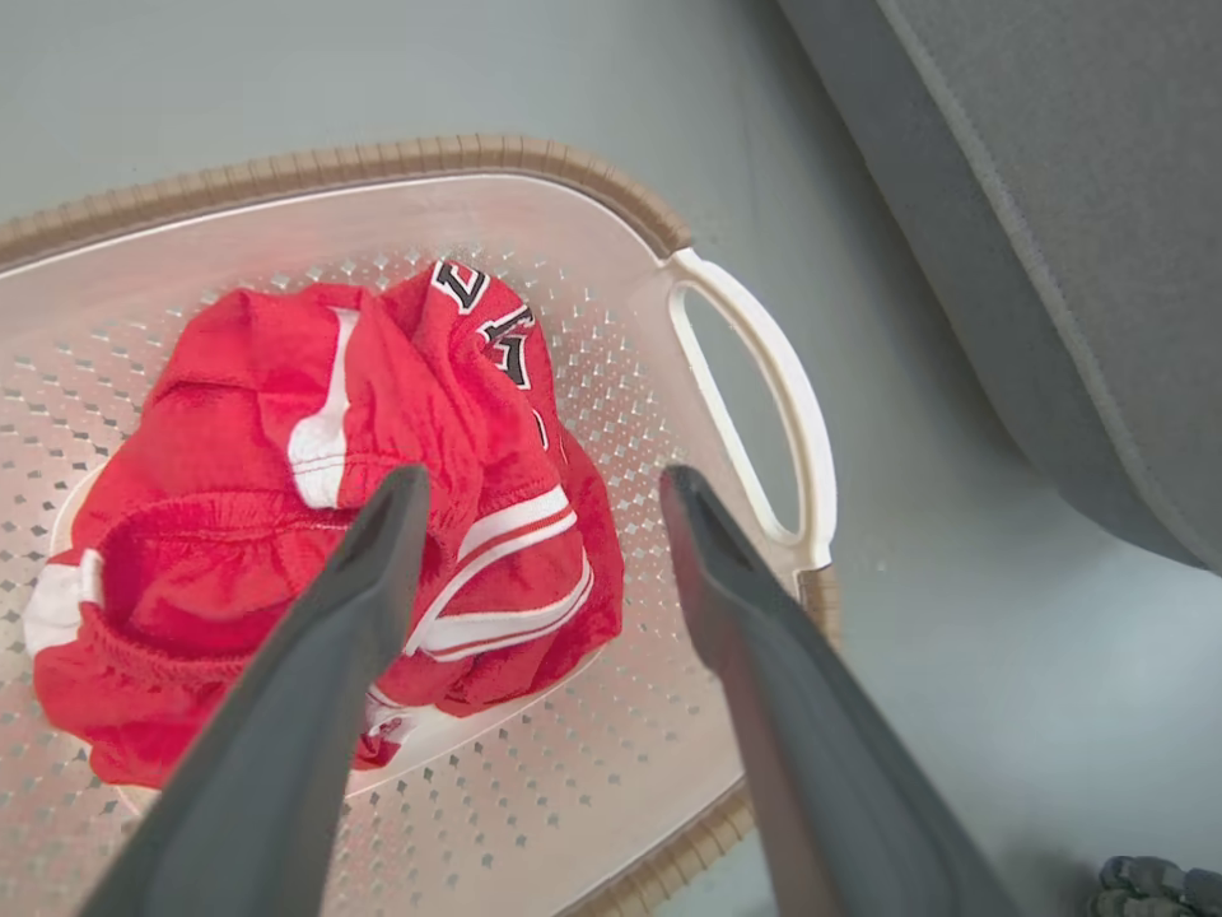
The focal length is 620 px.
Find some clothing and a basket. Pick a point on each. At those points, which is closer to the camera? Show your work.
Clothing: at (238, 381), depth ≈ 21.4 cm
Basket: at (262, 171), depth ≈ 18.3 cm
Depths: 18.3 < 21.4
Closer: basket
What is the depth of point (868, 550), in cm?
37.9
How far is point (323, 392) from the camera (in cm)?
20.6
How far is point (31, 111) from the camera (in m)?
0.321
